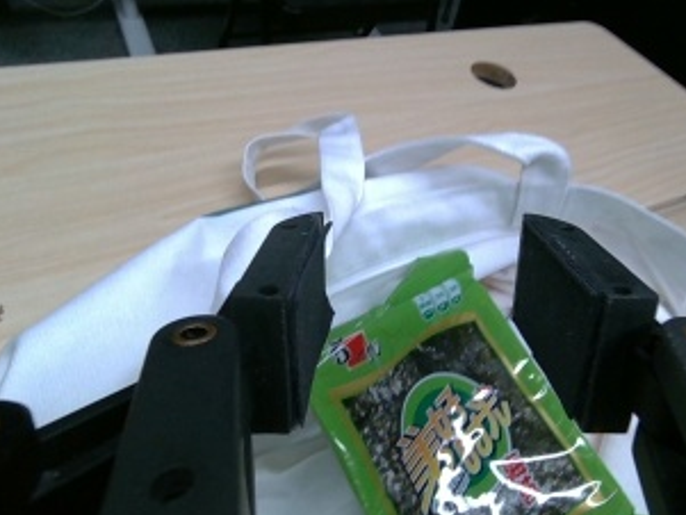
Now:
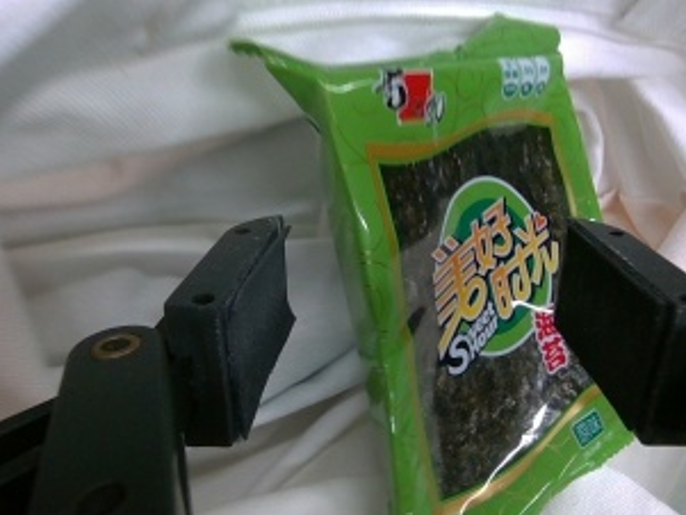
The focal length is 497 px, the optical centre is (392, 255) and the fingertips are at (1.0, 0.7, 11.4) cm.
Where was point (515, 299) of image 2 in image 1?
[481, 456]
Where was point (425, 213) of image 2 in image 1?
[387, 416]
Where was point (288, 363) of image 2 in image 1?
out of view
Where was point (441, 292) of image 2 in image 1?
[412, 468]
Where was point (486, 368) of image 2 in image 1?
out of view
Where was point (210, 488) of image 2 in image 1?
out of view
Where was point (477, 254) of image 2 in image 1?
[437, 431]
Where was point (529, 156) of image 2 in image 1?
[466, 345]
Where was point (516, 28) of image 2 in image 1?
[430, 264]
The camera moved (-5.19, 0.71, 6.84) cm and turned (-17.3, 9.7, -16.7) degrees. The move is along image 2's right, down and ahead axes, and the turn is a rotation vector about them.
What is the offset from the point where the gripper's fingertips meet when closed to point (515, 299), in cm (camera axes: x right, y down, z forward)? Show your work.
In image 1: (481, 456)
Lens distortion: small
Without the rotation = (481, 456) rotated by (17.3, -9.7, 16.7) degrees = (358, 300)
Shift in x = 358 - 515 = -157 px
Pixels from centre = 358 - 392 = -34 px
Depth = (focal length * move right - pixels from centre * move ahead) / shift = (497 * (-5.19) - (-34) * 6.84) / (-157) = (-2579.43 - (-232.56)) / (-157) = -2346.87 / (-157) = 14.9 cm
Right of the camera = (x - centre x) * depth / focal length = (515 - 392) * 14.9 / 497 = 3.7 cm
Down from the camera = (y - centre y) * depth / focal length = (299 - 255) * 14.9 / 497 = 1.3 cm
From the fingertips = (right, down, depth) - fingertips = (3.7, 1.3, 14.9) - (1.0, 0.7, 11.4) = (2.7, 0.6, 3.5) cm
Between the fingers? no
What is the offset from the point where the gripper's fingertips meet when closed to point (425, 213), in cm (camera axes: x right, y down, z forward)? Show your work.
In image 1: (387, 416)
Lens distortion: small
Without the rotation = (387, 416) rotated by (17.3, -9.7, 16.7) degrees = (281, 244)
Shift in x = 281 - 425 = -144 px
Pixels from centre = 281 - 392 = -111 px
Depth = (focal length * move right - pixels from centre * move ahead) / shift = (497 * (-5.19) - (-111) * 6.84) / (-144) = (-2579.43 - (-759.24)) / (-144) = -1820.19 / (-144) = 12.6 cm
Right of the camera = (x - centre x) * depth / focal length = (425 - 392) * 12.6 / 497 = 0.8 cm
Down from the camera = (y - centre y) * depth / focal length = (213 - 255) * 12.6 / 497 = -1.1 cm
From the fingertips = (right, down, depth) - fingertips = (0.8, -1.1, 12.6) - (1.0, 0.7, 11.4) = (-0.2, -1.8, 1.2) cm
Between the fingers? no
